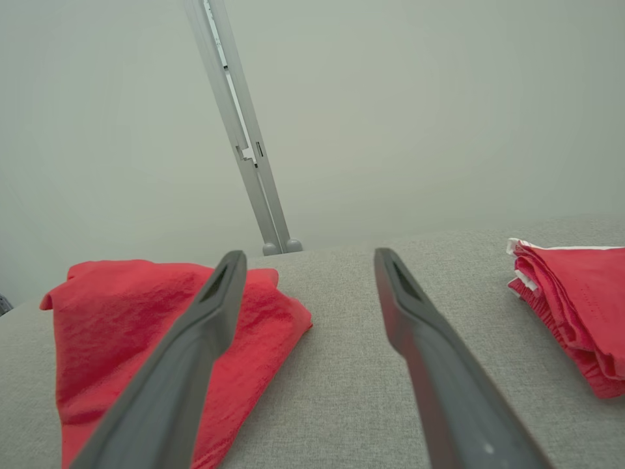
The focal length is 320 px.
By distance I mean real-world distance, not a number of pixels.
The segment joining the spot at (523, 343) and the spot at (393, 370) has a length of 103 millimeters.
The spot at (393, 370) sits 259 millimeters from the camera.
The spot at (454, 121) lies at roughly 677 millimeters from the camera.
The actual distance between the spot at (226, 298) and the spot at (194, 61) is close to 749 millimeters.
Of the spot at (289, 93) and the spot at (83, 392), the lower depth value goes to the spot at (83, 392).
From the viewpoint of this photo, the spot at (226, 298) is 87 millimeters away.
